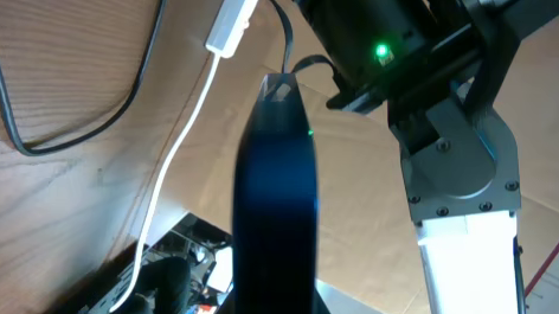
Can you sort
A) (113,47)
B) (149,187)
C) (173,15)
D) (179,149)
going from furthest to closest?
(179,149), (149,187), (173,15), (113,47)

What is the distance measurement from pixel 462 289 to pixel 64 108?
0.292 meters

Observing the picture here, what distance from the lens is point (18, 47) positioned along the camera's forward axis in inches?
7.91

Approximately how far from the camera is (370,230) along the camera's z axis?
930 mm

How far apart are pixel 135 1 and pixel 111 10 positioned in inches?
1.11

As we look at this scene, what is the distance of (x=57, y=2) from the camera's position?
0.697 feet

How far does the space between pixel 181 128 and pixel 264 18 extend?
30.2 cm

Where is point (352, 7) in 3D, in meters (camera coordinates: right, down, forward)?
(0.036, -0.075, 0.194)

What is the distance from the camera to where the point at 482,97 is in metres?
0.190

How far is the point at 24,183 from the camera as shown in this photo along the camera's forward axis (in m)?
0.261

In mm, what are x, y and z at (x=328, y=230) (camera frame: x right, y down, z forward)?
(121, 181, 947)

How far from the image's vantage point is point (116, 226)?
48.3 centimetres

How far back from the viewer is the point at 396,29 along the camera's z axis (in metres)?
0.191

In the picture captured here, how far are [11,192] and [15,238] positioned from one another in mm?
52

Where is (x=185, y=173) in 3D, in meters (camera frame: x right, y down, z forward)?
(-0.171, 0.031, 0.701)

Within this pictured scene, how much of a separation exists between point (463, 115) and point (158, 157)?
402mm

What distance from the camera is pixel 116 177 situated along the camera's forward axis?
41.0 centimetres

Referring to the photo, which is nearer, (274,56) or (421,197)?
(421,197)

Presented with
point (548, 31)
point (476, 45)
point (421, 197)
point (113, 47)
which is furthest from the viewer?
point (548, 31)

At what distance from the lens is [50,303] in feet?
1.306

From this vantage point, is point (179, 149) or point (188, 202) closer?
point (179, 149)

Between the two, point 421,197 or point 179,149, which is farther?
point 179,149

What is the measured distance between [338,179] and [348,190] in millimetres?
36
